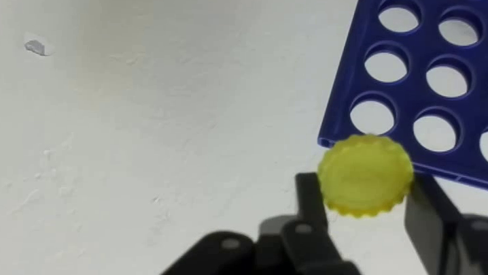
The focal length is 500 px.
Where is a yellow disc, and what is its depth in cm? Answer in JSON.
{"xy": [365, 167], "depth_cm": 16.9}
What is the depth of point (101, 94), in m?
0.358
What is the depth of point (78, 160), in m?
0.346
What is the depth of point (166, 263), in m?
0.369
